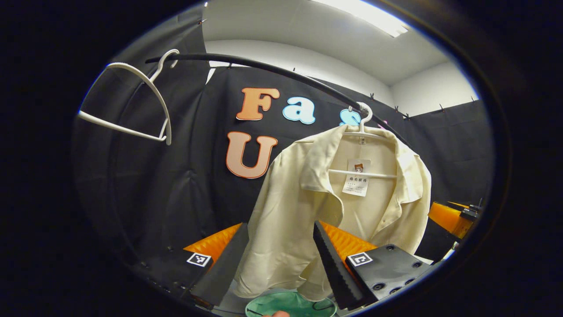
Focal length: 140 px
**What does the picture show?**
A cream shirt and an empty white hanger hang from a black rail in front of a dark backdrop with colourful letters, with gripper jaws in the foreground.

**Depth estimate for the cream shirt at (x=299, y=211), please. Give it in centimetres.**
28.3

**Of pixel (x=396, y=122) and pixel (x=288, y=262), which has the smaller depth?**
pixel (x=288, y=262)

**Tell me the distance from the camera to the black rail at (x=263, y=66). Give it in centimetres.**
20.1

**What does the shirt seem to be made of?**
Soft woven fabric

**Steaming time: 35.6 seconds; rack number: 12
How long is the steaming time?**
The steaming time is 35.6 seconds.

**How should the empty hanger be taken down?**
Lift its hook off the rail

